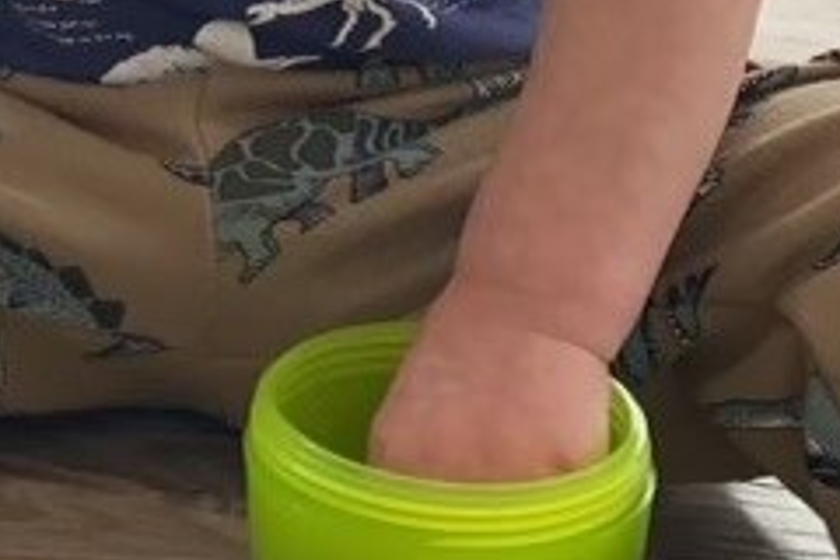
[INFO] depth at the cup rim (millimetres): 847
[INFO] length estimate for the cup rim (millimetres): 90
